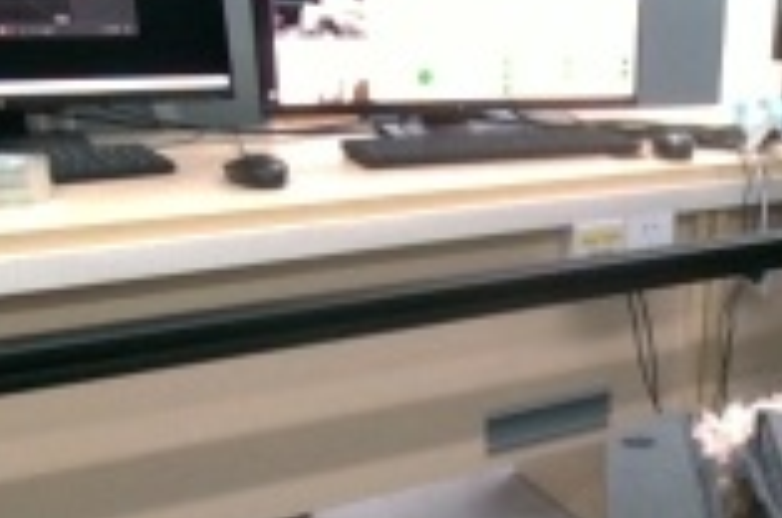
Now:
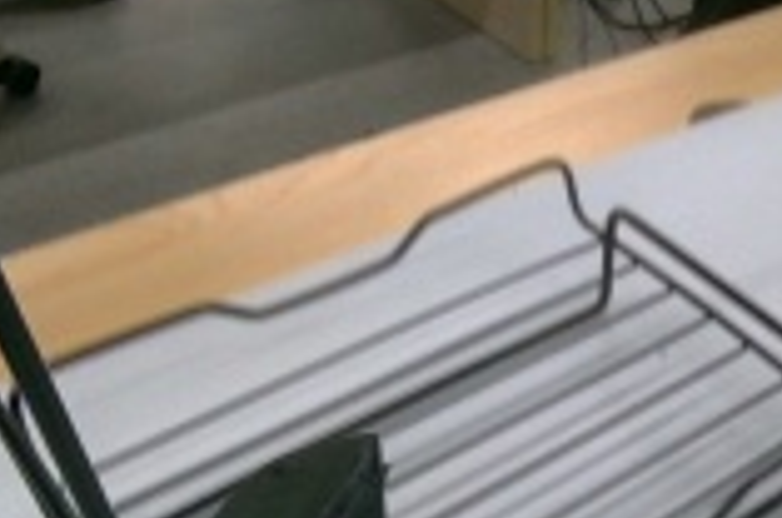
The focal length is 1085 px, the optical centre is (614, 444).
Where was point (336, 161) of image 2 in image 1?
out of view
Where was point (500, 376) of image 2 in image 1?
out of view
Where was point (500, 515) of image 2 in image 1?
out of view
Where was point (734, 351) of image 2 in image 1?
out of view
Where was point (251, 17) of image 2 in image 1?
out of view
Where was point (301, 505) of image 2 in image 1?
on the gripper
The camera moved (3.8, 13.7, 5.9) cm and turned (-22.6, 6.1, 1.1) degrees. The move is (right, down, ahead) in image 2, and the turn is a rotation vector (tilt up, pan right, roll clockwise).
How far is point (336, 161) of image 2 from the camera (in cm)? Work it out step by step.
Same point in image 1: out of view, so can't triangulate
Depth ≈ 48.9 cm
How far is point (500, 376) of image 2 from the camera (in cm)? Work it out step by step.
Same point in image 1: out of view, so can't triangulate
Depth ≈ 37.3 cm
